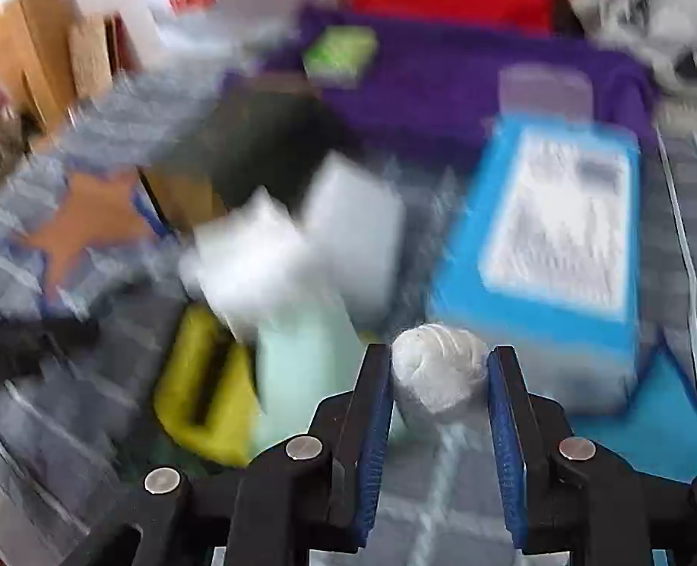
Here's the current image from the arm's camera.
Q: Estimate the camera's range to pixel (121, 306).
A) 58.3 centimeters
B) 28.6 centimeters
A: B) 28.6 centimeters
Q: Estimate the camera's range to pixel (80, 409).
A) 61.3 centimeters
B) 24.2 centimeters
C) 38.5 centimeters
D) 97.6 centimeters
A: B) 24.2 centimeters
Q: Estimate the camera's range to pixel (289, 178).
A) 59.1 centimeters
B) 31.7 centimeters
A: B) 31.7 centimeters
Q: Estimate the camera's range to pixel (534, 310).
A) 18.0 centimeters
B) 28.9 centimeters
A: A) 18.0 centimeters
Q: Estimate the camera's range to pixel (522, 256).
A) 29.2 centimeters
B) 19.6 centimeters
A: B) 19.6 centimeters
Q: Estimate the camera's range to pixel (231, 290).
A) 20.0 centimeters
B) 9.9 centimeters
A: A) 20.0 centimeters
